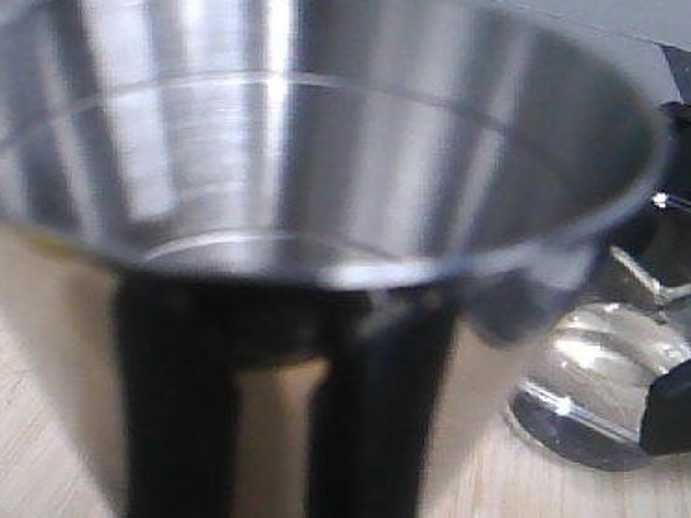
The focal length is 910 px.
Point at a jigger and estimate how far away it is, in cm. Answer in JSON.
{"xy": [278, 217], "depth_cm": 11.7}
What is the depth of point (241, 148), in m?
0.113
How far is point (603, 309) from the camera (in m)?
0.236
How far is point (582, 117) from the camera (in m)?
0.095
